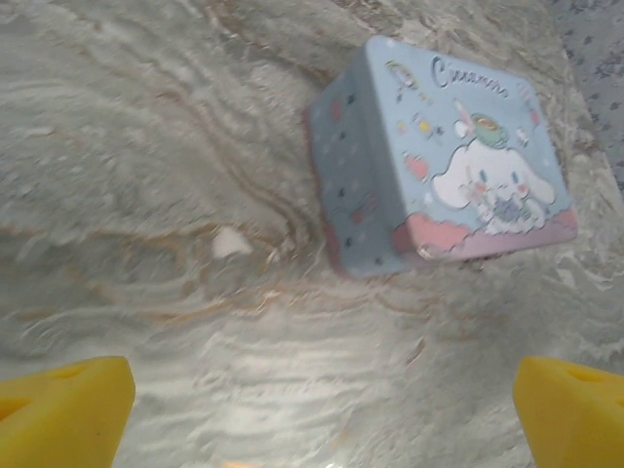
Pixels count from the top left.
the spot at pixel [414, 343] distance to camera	26.9 cm
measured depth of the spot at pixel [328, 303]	24.0 cm
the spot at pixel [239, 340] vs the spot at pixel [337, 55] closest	the spot at pixel [239, 340]
